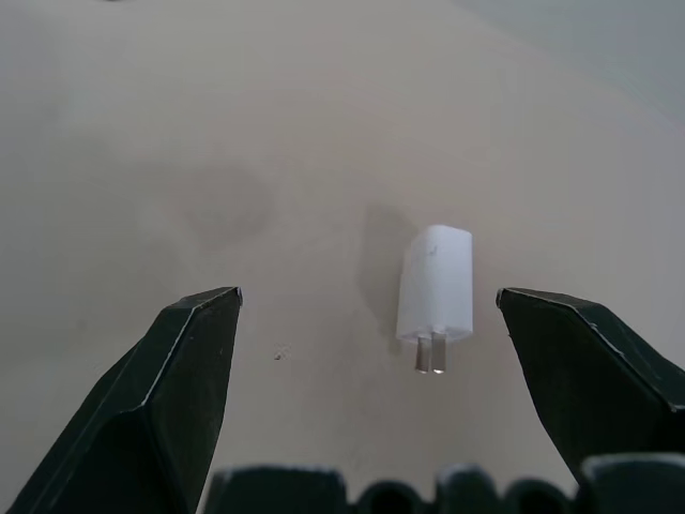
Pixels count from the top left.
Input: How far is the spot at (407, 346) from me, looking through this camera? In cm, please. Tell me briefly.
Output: 19.5 centimeters from the camera.
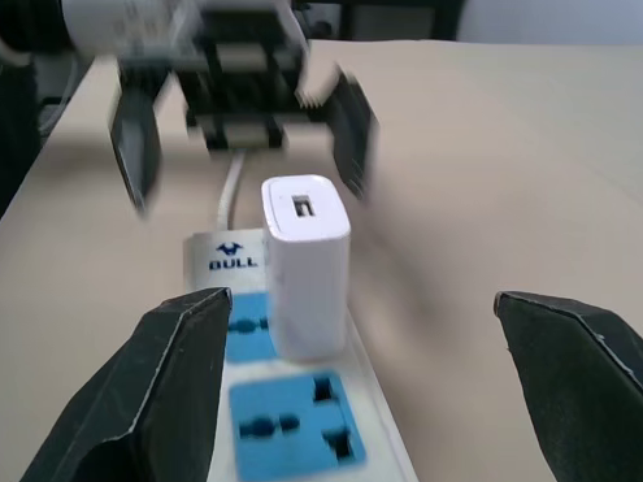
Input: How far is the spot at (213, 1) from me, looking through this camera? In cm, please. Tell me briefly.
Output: 21.0 centimeters from the camera.
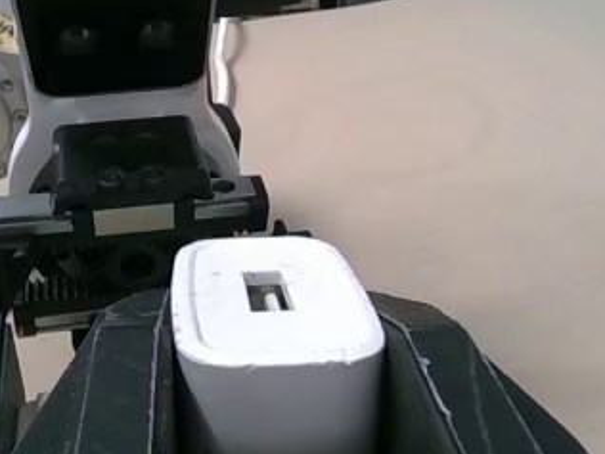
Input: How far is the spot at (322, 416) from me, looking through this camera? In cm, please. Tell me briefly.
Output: 7.5 centimeters from the camera.
